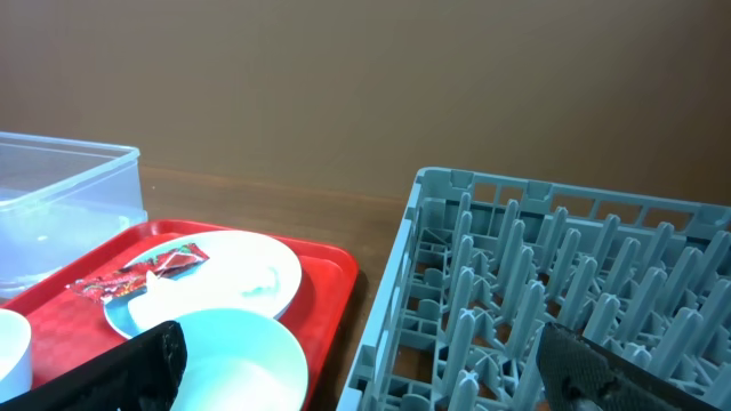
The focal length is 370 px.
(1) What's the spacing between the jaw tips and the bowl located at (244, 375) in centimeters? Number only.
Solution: 22.8
